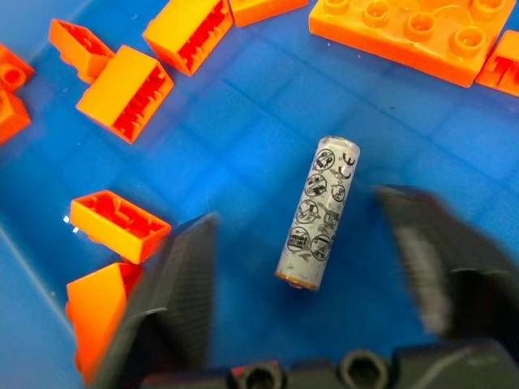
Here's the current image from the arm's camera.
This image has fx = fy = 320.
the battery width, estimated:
1.3cm
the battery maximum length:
5.0cm
